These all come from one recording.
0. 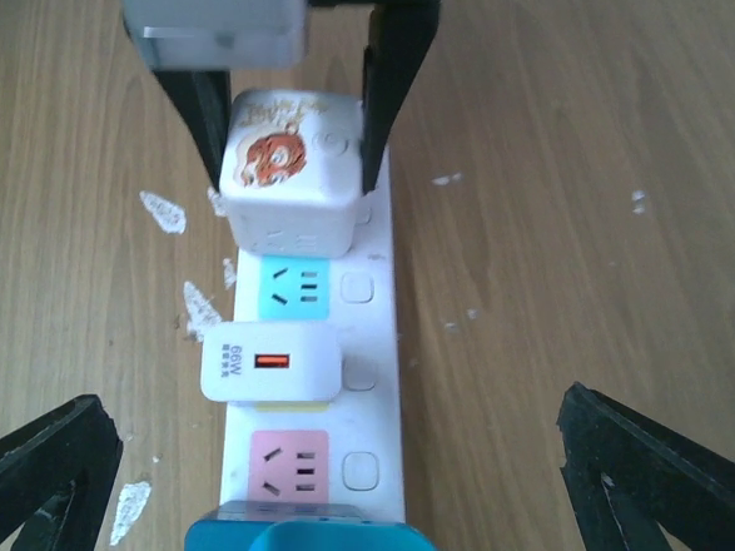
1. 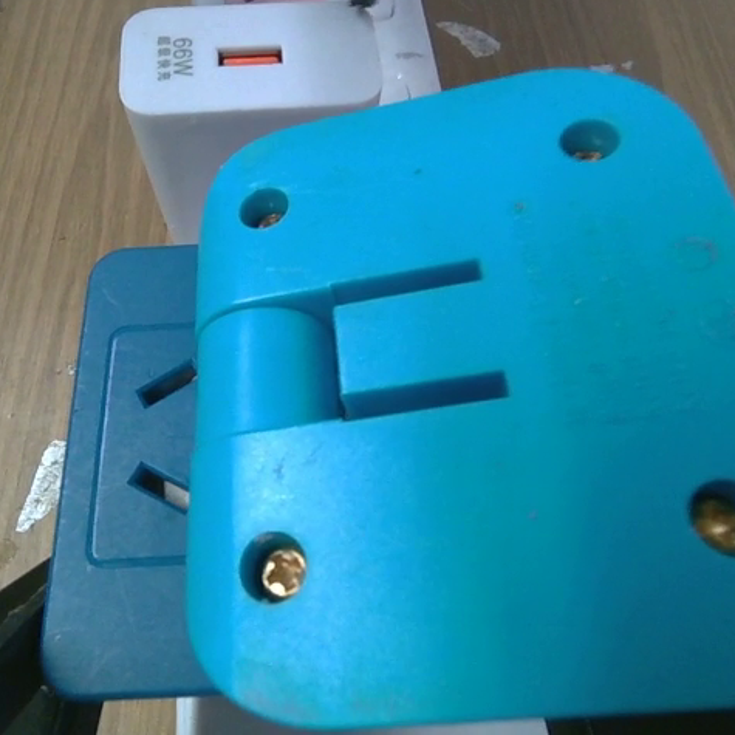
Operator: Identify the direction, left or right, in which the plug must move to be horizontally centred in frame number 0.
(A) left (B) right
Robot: (B) right
